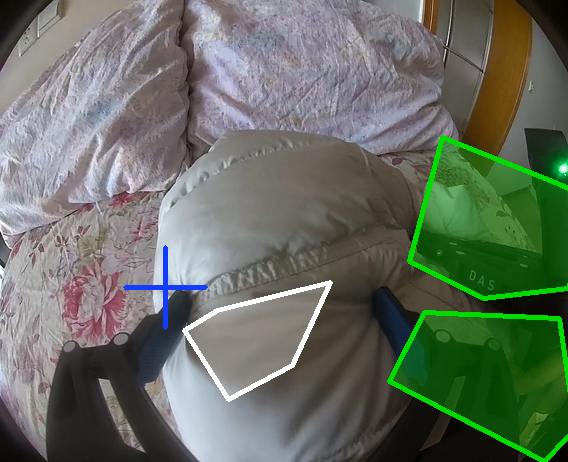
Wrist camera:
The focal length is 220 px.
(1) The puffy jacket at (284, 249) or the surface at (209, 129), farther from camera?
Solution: surface at (209, 129)
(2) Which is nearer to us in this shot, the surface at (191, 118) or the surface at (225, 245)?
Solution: surface at (225, 245)
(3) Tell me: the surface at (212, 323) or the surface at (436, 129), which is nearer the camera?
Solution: surface at (212, 323)
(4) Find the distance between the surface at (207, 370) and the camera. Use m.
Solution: 0.079
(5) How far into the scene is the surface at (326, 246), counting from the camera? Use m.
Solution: 0.101
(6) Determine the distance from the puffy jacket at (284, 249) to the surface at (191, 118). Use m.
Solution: 0.296
